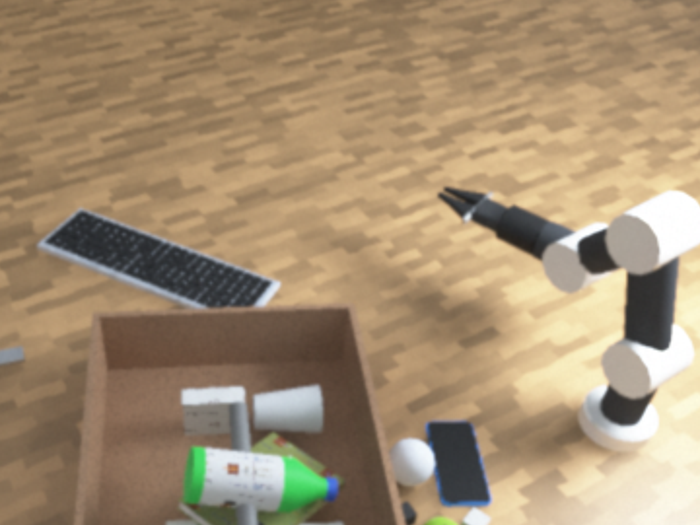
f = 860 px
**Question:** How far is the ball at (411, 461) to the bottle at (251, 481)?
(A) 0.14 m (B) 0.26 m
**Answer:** (B) 0.26 m

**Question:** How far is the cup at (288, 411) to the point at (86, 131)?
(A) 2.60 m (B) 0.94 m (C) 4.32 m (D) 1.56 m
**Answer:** (B) 0.94 m

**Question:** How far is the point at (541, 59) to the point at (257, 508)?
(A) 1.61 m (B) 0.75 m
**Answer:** (A) 1.61 m

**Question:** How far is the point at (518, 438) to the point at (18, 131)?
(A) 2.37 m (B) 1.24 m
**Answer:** (B) 1.24 m

